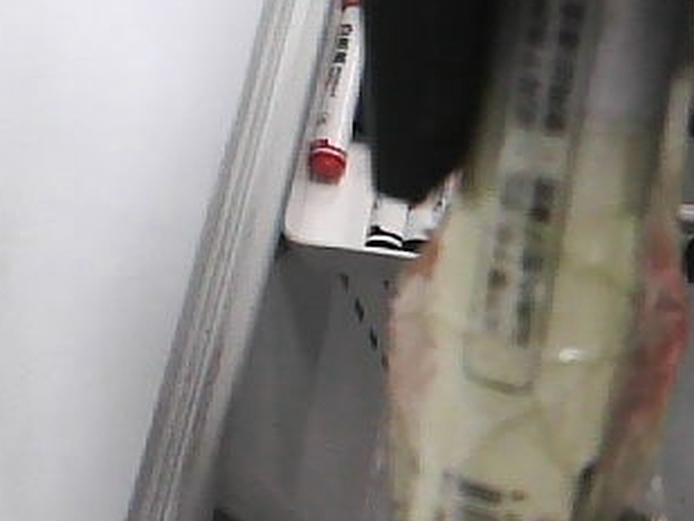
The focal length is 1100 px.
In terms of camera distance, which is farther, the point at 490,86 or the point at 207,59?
the point at 207,59

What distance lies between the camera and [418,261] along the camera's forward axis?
9.3 centimetres

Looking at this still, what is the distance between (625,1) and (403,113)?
0.058 ft

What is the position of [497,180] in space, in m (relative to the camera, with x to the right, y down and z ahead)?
(0.011, -0.006, 0.081)

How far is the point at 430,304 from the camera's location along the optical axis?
0.089 metres

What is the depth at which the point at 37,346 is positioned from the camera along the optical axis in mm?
248

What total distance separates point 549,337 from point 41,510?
0.184m

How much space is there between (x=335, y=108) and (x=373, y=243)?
0.227 ft

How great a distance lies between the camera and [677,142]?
82 mm

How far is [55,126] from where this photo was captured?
25.9cm

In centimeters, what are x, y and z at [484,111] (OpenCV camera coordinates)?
(1.0, -1.1, 8.1)

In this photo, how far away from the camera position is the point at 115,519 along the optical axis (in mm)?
254

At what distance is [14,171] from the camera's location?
9.87 inches

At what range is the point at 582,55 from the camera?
0.250ft

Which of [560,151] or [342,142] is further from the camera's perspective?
[342,142]

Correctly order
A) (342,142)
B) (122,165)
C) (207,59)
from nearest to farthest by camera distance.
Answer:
(122,165)
(207,59)
(342,142)

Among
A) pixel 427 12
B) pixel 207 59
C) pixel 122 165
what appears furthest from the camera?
pixel 207 59

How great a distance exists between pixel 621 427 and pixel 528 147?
27 millimetres

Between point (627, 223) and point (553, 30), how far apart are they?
0.049 ft

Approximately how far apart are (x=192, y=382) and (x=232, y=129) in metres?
0.069

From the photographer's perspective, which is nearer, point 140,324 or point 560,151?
point 560,151

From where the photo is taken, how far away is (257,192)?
293 millimetres

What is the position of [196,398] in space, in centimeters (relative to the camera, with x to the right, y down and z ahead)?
(-3.6, 3.3, 27.0)
